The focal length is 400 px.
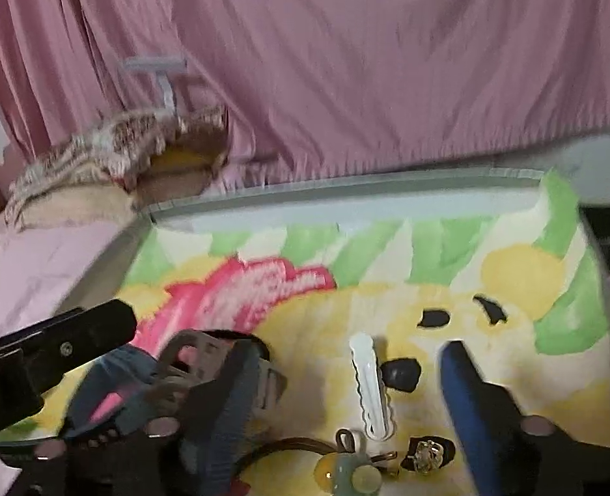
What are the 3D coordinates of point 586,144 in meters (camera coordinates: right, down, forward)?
(0.825, -0.312, 0.943)

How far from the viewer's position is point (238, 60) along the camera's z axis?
1110mm

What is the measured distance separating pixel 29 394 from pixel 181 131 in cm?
108.1

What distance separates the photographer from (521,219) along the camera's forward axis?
0.242 metres

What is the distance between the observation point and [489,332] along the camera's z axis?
18.9 cm

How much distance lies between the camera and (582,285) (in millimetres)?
170

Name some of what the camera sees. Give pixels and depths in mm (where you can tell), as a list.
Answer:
- tray [330, 184]: 301 mm
- watch [213, 357]
- flower [349, 476]: 135 mm
- white hair clip [372, 394]: 179 mm
- small ring [424, 453]

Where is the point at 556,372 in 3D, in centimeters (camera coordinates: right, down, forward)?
(11.7, 5.9, 15.4)

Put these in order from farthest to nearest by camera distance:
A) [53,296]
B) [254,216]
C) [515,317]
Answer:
[53,296], [254,216], [515,317]

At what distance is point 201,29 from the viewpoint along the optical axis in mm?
1054

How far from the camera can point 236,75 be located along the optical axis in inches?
44.46

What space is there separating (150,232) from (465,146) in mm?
985

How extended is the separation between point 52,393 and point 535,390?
0.309 meters

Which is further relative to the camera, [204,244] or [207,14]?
[207,14]

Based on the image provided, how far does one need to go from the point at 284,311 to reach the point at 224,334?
0.041 metres

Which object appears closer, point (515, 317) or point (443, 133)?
point (515, 317)

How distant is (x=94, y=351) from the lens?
13.7cm

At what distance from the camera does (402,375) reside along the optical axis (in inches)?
7.31
